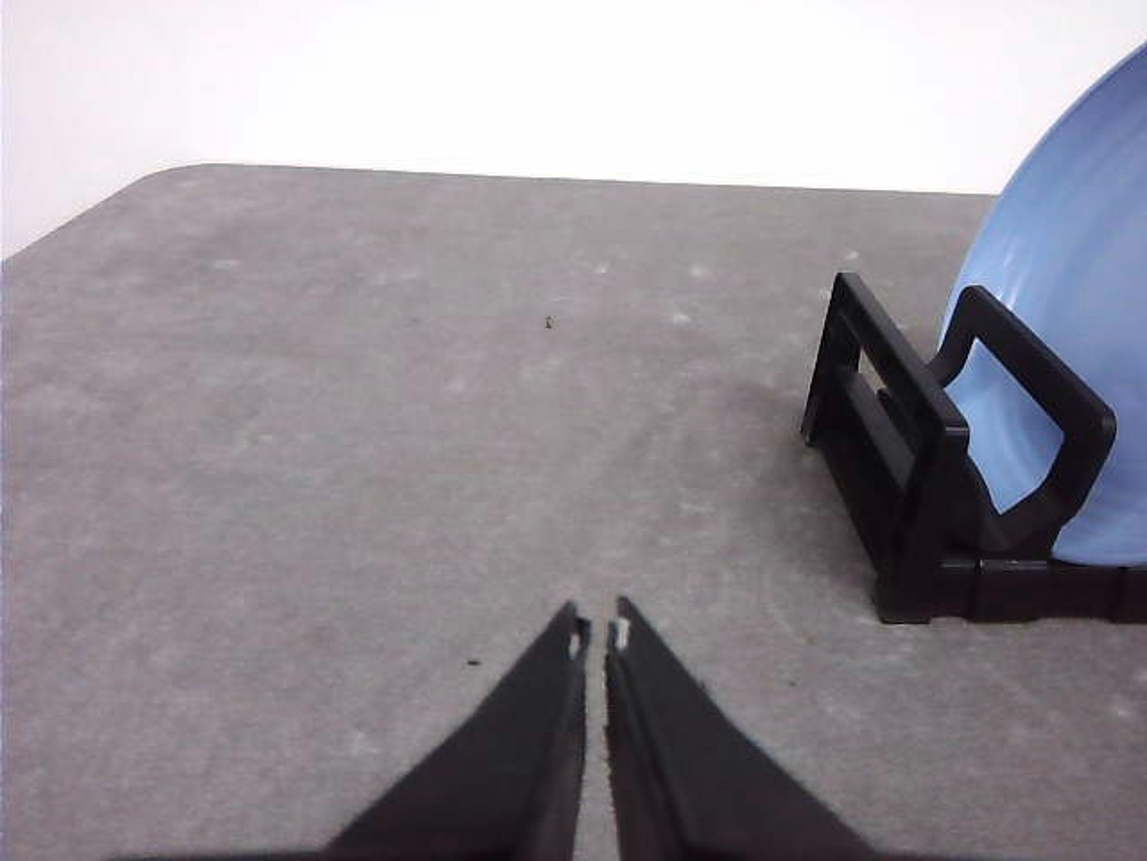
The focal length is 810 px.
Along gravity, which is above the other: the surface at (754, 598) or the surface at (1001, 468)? The surface at (1001, 468).
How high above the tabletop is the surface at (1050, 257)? About 0.080 m.
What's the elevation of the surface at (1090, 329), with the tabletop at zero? About 0.066 m.
